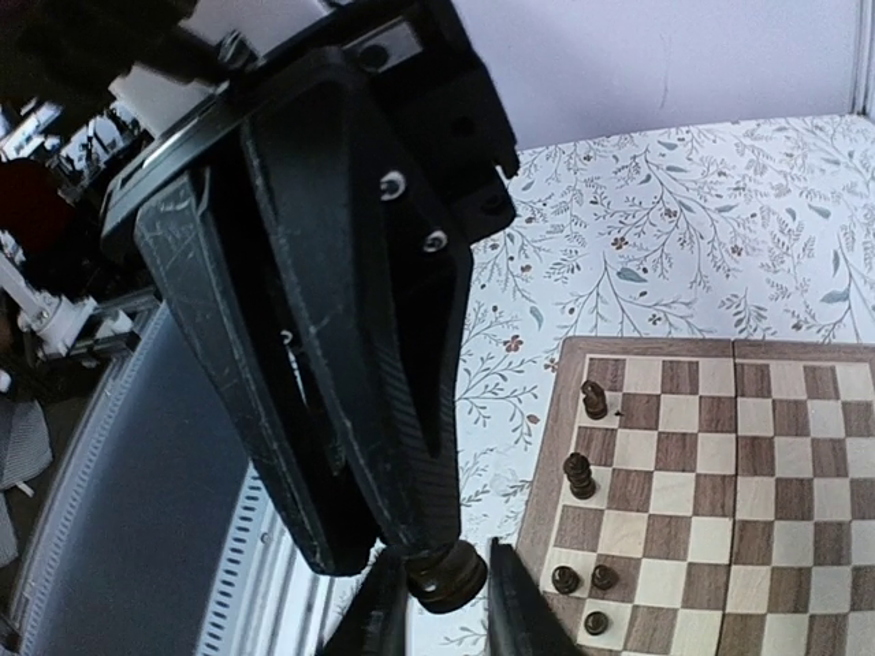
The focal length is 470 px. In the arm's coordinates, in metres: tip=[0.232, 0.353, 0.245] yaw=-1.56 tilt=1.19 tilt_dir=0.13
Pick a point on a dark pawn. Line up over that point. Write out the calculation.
Dark pawn: pixel (576, 468)
Spot straight below the gripper: (445, 563)
Offset right in the image ≈ 0.030 m
Offset up in the image ≈ 0.088 m
Image right, in the arm's axes = (cos(yaw), sin(yaw)) = (cos(-1.56), sin(-1.56)) = (0.011, -1.000)
Image up, in the arm's axes = (-sin(yaw), cos(yaw)) = (1.000, 0.011)
Move = offset right × image right + offset up × image up = 0.030 × (0.011, -1.000) + 0.088 × (1.000, 0.011) = (0.088, -0.029) m
New position = tip + move = (0.232, 0.353) + (0.088, -0.029) = (0.320, 0.324) m
Distance to move = √(0.088² + (-0.029)²) = 0.093 m
Lined up before moving (within 0.02 m)? 0.093 ≥ 0.02, so no
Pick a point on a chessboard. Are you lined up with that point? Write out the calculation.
Chessboard: pixel (730, 454)
Spot straight below the gripper: (445, 563)
Offset right in the image ≈ 0.139 m
Offset up in the image ≈ 0.088 m
Image right, in the arm's axes = (cos(yaw), sin(yaw)) = (cos(-1.56), sin(-1.56)) = (0.011, -1.000)
Image up, in the arm's axes = (-sin(yaw), cos(yaw)) = (1.000, 0.011)
Move = offset right × image right + offset up × image up = 0.139 × (0.011, -1.000) + 0.088 × (1.000, 0.011) = (0.090, -0.138) m
New position = tip + move = (0.232, 0.353) + (0.090, -0.138) = (0.322, 0.215) m
Distance to move = √(0.090² + (-0.138)²) = 0.165 m
Lined up (within 0.02 m)? 0.165 ≥ 0.02, so no
